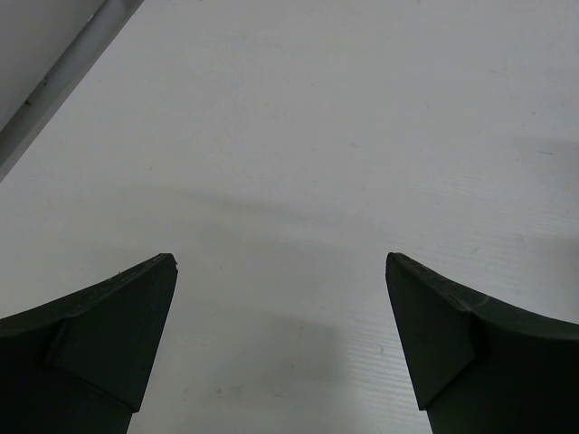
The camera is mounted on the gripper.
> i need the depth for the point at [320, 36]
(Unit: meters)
Somewhere near 0.349 meters.
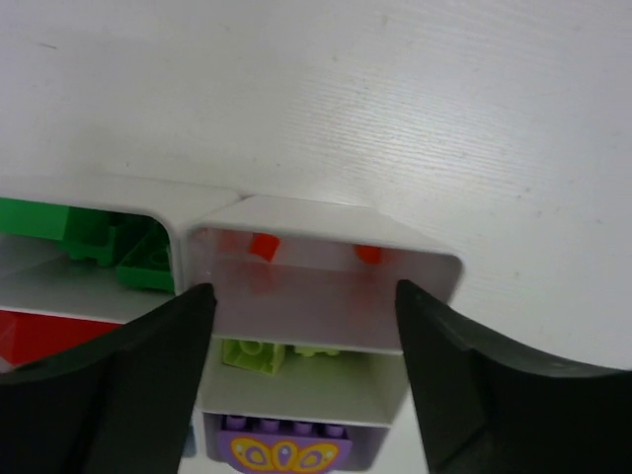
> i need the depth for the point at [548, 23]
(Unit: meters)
Somewhere near 0.242 meters.
